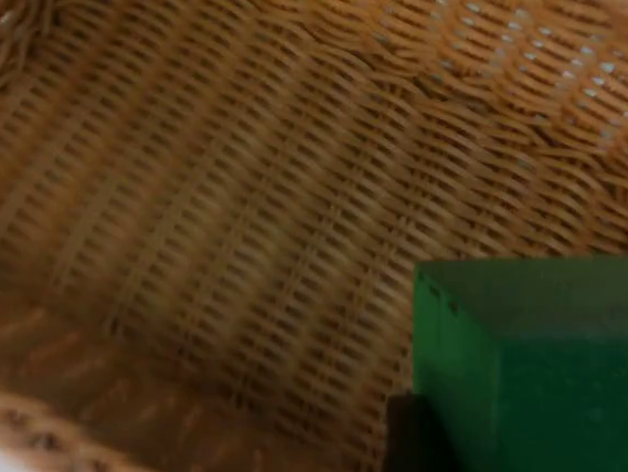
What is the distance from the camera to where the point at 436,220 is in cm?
23.9

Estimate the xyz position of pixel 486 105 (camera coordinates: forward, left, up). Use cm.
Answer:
(24.9, -6.3, 4.7)

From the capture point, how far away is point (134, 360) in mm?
222

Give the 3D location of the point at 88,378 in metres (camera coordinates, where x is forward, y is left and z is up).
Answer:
(0.201, 0.067, -0.042)

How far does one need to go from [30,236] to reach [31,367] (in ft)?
0.201

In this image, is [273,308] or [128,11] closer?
[273,308]

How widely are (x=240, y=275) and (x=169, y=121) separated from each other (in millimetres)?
64

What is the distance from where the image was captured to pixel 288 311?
9.06 inches

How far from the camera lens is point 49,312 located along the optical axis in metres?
0.227

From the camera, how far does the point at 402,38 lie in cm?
24.4

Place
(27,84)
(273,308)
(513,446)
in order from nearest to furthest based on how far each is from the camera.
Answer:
(513,446) → (273,308) → (27,84)

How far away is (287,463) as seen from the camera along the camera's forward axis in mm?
207

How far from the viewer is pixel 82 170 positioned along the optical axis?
243 mm

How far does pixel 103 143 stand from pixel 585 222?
173mm

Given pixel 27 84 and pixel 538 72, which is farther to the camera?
pixel 27 84

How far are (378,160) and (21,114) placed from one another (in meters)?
0.131

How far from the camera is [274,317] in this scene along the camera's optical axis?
0.751 feet

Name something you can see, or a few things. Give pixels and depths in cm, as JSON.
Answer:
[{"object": "green cube", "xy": [550, 388], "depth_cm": 7.5}]
